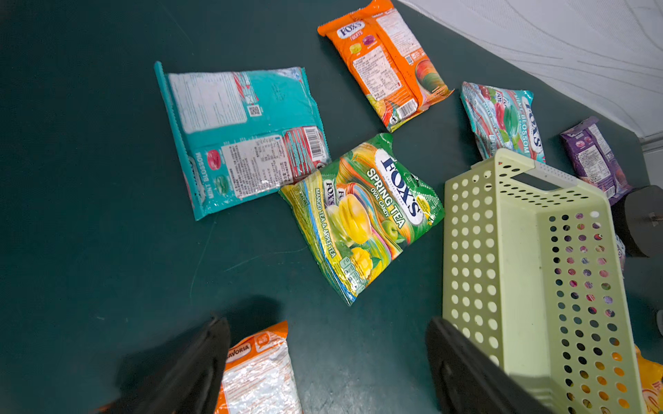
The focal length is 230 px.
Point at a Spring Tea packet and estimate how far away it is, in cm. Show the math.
Position in the image: (364, 207)
Edge pixels: (332, 162), (395, 257)
Size in pixels = sqrt((395 - 332)**2 + (257 - 162)**2) = 114 px
Physical size ~ 12.1 cm
Depth = focal length * physical size / size in pixels = 230 * 12.1 / 114 = 24.4 cm
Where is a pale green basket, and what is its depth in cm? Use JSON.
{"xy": [535, 298], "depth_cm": 33.4}
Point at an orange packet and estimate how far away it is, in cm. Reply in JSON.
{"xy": [385, 58], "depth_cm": 31.2}
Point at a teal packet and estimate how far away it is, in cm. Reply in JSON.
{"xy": [245, 119], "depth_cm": 23.0}
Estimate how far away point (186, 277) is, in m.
0.21
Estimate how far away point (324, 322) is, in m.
0.24
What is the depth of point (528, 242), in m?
0.35
